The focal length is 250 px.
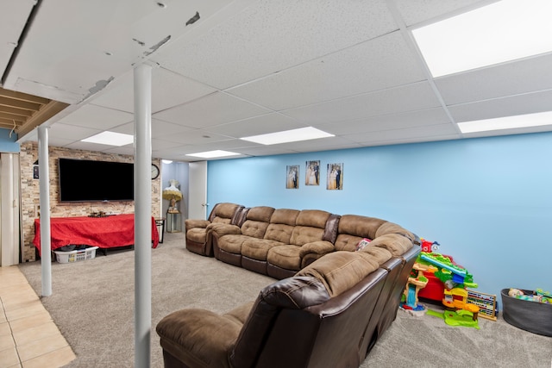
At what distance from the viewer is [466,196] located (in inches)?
132

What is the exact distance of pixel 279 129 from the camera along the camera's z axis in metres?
3.20

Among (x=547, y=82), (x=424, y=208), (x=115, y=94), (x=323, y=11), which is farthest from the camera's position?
(x=424, y=208)

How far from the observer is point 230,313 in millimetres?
1865

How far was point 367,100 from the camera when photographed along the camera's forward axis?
82.9 inches

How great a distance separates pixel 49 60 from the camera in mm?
1507

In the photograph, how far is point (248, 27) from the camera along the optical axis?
1.16 meters

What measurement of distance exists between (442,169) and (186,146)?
13.6ft

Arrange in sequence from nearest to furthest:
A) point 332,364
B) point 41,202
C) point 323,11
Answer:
point 323,11 → point 332,364 → point 41,202

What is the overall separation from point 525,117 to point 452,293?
205cm

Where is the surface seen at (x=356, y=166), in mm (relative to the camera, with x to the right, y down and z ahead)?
(1404, -300, 4324)

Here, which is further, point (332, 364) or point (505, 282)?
point (505, 282)

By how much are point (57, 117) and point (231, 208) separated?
11.9 ft

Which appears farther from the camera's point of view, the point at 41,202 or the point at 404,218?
the point at 404,218

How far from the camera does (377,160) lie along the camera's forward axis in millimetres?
4117

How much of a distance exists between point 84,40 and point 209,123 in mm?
1651

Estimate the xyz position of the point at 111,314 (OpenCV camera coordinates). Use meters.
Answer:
(-1.80, 1.42, 2.71)

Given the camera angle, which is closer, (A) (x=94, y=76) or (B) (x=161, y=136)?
(A) (x=94, y=76)

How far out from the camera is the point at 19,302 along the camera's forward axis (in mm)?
2953

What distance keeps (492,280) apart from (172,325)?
376 cm

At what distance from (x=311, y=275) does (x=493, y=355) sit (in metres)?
2.31

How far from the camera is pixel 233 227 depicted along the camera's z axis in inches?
204

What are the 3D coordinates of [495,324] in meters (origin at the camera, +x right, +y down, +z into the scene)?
(2.42, 1.55, 2.74)
